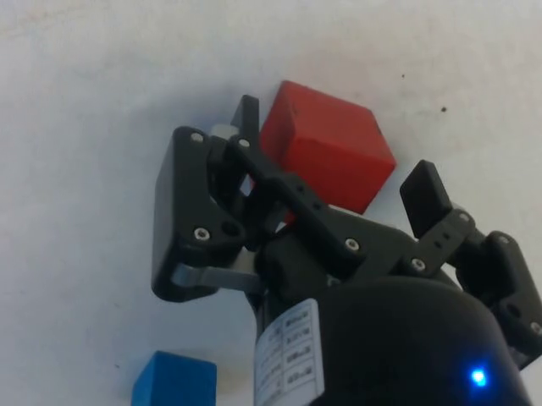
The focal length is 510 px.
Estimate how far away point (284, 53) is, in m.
0.24
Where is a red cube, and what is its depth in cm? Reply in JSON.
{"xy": [326, 153], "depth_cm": 21.4}
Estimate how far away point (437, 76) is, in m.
0.26
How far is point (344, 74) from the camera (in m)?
0.25
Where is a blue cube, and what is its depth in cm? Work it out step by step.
Pixel: (174, 391)
Edges: (137, 378), (216, 378)
Apparent size = 216 - 137 = 79 px
Physical size ~ 6.0 cm
Depth = focal length * physical size / apparent size = 510 * 6.0 / 79 = 38.7 cm
